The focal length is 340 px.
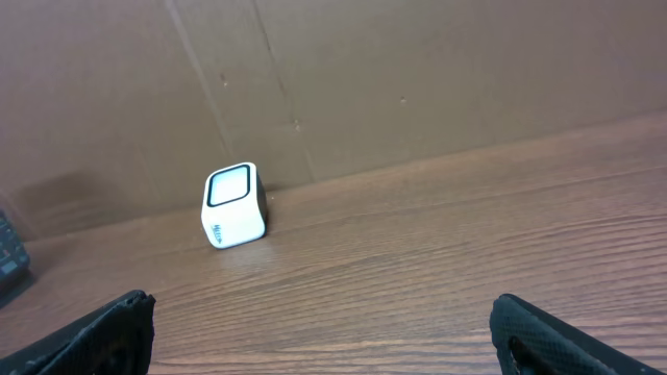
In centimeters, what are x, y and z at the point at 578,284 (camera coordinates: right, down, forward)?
(21.8, 8.7, 29.4)

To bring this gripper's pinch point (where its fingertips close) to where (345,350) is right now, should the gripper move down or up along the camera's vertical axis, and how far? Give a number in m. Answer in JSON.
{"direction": "down", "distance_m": 0.112}

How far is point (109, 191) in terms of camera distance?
740mm

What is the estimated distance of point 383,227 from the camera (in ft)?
1.498

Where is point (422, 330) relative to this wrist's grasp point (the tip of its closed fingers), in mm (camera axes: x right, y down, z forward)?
(81, 93, 202)

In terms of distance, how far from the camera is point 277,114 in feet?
2.011

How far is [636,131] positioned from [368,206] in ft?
1.351

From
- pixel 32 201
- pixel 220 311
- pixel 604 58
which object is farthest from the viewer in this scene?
pixel 32 201

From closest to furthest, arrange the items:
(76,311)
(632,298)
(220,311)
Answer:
1. (632,298)
2. (220,311)
3. (76,311)

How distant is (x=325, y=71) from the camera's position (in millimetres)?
569

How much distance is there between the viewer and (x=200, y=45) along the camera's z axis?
0.574 meters

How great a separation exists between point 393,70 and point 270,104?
0.728 ft

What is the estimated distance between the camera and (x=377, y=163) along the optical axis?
63.1cm

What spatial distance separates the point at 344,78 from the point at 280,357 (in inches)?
17.08

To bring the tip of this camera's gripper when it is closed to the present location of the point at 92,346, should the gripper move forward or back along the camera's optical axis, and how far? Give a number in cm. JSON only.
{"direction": "back", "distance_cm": 2.4}

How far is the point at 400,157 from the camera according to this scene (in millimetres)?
622

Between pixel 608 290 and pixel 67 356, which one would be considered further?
pixel 608 290

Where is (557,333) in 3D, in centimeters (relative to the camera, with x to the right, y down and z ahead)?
(4.7, 3.1, 7.0)

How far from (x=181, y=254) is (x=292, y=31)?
0.405 meters

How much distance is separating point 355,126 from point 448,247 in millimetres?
296

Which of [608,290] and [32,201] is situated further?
[32,201]

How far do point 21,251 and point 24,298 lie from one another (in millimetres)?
85

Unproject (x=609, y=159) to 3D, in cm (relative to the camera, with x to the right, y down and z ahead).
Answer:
(37.5, -3.5, 45.1)

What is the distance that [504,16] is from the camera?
0.503 m

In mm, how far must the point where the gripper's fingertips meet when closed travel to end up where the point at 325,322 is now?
264

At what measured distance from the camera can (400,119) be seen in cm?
59.0
